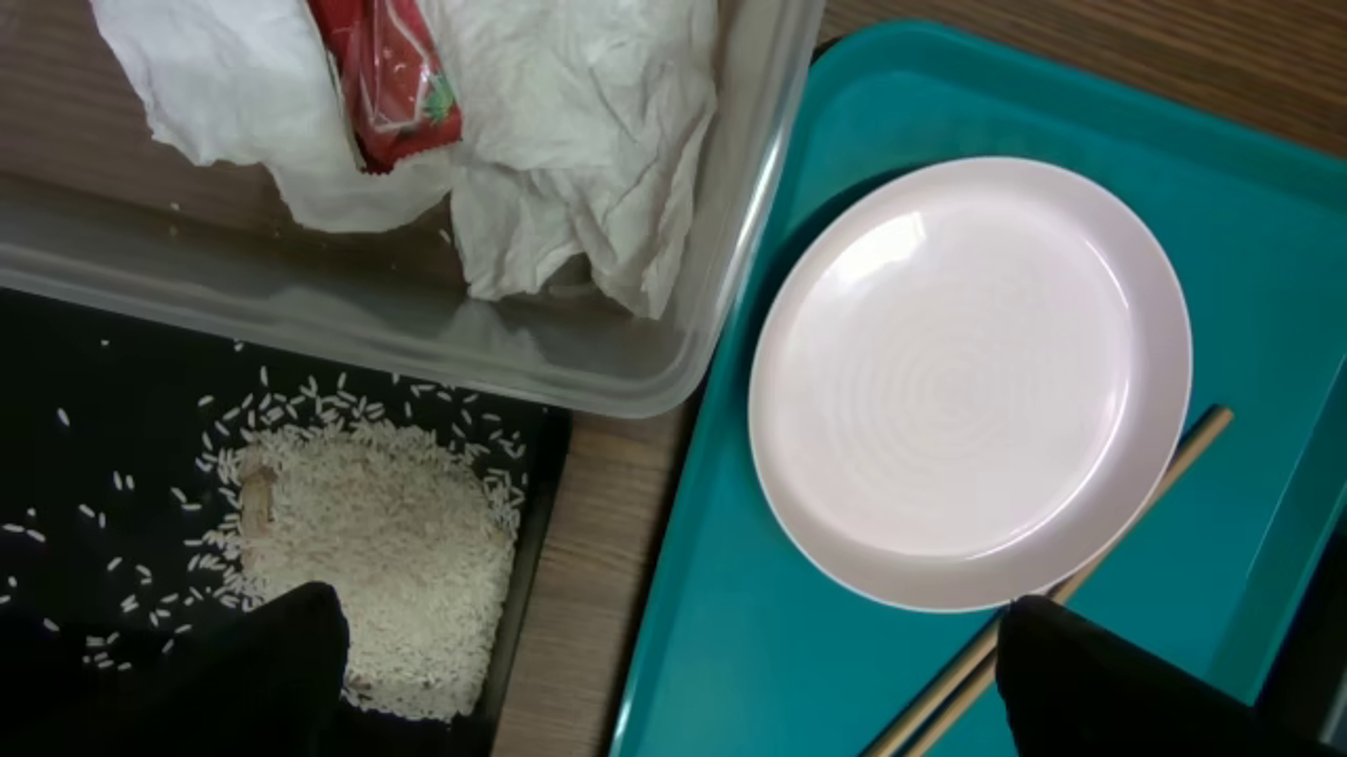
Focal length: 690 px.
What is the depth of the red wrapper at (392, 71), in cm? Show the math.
Real size ~ 3.3 cm
Edge pixels: (338, 89), (436, 57)
Apparent size = sqrt((436 - 338)**2 + (89 - 57)**2) = 103 px
Distance = focal length * real size / apparent size = 690 * 3.3 / 103 = 22.1 cm
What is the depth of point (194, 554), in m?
0.271
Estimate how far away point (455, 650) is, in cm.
29.2
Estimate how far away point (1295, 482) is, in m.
0.321
